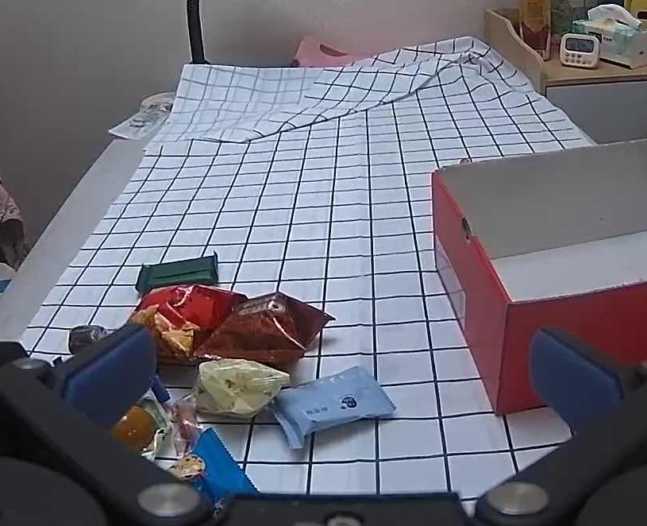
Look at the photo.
Quick one: depth of the surface at <587, 265>? Measure in centimetres. Reply in plain English.
Answer:
55.8 cm, roughly.
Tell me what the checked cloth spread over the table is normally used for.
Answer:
It is normally used to cover and protect a table.
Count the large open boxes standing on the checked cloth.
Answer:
There is one large open box on the cloth.
Of the red box at <621, 311> and the surface at <517, 13>, which one is farther from the camera? Reply in plain English.
Answer:
The surface at <517, 13> sits farther back.
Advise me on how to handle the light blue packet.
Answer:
Grip it gently to avoid crushing it.
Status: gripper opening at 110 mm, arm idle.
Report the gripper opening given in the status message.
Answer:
110 mm
